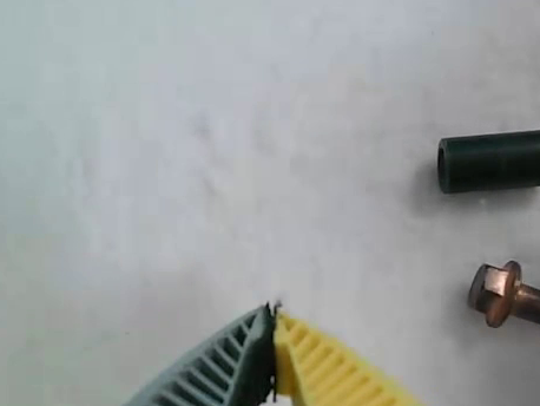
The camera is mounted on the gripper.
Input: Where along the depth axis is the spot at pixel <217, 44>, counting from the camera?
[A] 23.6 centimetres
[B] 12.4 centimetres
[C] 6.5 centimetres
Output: A
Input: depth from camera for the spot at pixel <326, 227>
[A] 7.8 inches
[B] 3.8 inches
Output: A
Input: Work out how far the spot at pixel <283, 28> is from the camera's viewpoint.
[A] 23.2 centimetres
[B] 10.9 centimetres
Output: A
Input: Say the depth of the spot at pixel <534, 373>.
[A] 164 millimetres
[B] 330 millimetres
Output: A
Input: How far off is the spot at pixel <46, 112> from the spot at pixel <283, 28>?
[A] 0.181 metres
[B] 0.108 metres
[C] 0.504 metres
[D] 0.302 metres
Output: B
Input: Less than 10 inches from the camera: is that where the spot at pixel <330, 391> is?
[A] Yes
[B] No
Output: A
